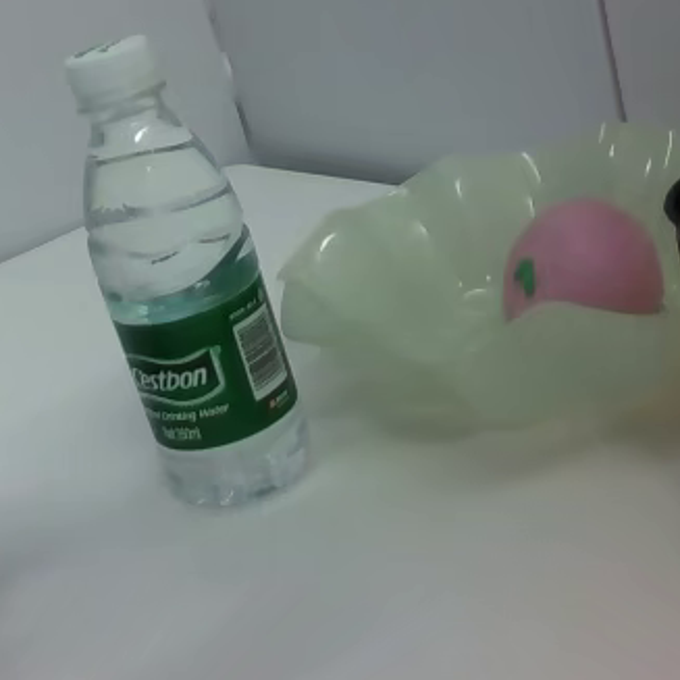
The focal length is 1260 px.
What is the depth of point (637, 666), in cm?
34.0
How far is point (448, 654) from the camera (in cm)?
36.8
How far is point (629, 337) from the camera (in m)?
0.420
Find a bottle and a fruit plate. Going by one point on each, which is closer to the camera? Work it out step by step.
Bottle: at (171, 242), depth ≈ 44.0 cm
Fruit plate: at (391, 285), depth ≈ 57.5 cm
Depths: 44.0 < 57.5
Closer to the camera: bottle
